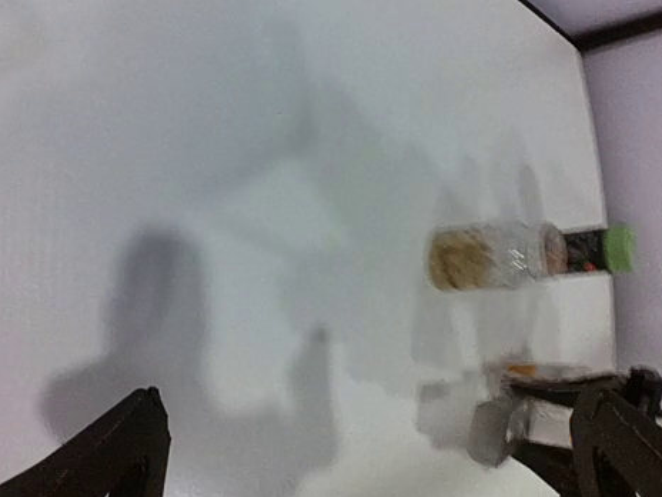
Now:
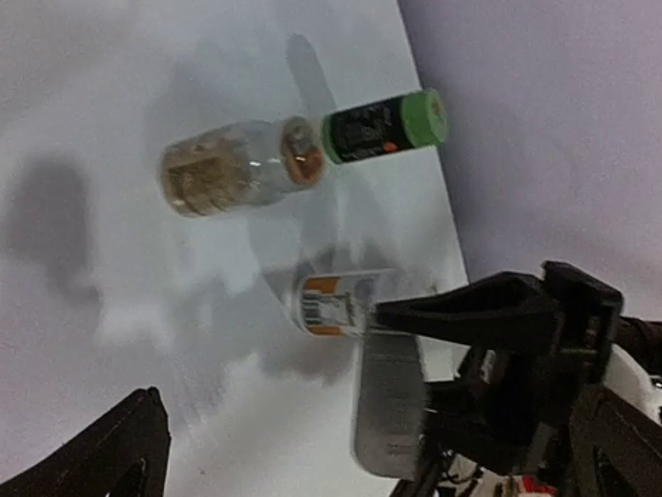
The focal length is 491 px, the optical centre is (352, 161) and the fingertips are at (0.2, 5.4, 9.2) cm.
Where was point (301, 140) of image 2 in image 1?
[553, 242]
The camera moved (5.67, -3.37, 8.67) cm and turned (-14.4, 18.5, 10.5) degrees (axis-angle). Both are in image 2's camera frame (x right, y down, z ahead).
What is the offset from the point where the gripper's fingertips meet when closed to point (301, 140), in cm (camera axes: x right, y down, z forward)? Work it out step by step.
Same point in image 1: (553, 242)
Lens distortion: too large to triangulate
Depth by eye ≈ 25.4 cm
Right of the camera = (x - centre x) × depth / focal length = (301 - 352) × 25.4 / 491 = -2.6 cm
Down from the camera = (y - centre y) × depth / focal length = (140 - 161) × 25.4 / 491 = -1.1 cm
From the fingertips = (right, down, depth) - fingertips = (-2.6, -1.1, 25.4) - (0.2, 5.4, 9.2) = (-2.8, -6.5, 16.2) cm
Would the fingertips close on that exact spot? no
